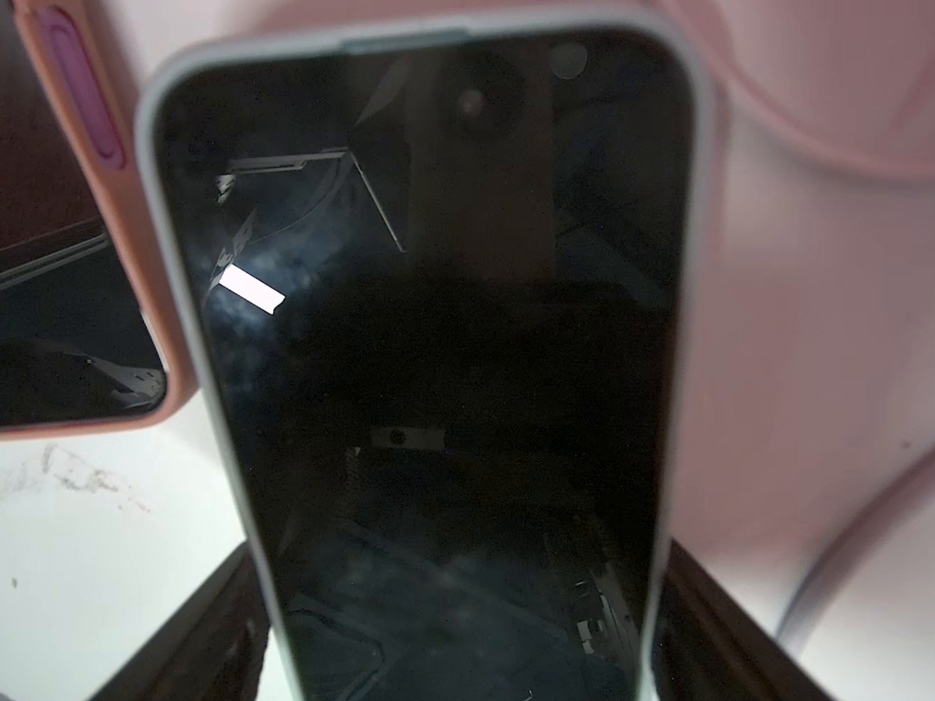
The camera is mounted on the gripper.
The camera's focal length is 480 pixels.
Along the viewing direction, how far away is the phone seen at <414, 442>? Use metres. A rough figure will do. 0.08
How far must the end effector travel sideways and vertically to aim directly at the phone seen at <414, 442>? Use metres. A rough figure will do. 0.01 left, 0.03 up
